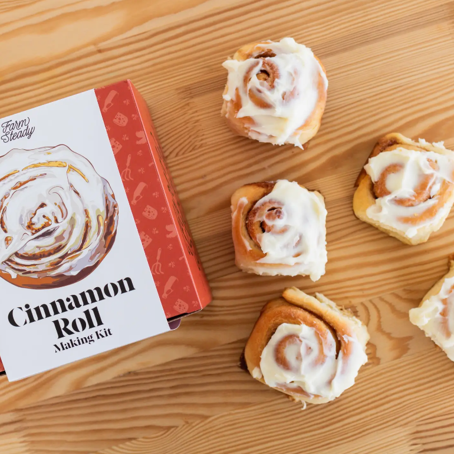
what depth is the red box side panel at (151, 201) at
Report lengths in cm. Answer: 37.1 centimeters
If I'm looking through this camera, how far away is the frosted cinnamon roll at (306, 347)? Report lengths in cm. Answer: 42.5 centimeters
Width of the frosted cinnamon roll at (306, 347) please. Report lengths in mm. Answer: 87 millimeters
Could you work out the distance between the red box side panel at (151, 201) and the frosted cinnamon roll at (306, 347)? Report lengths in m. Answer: 0.157 meters
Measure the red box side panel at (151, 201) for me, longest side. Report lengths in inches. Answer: 5.9 inches
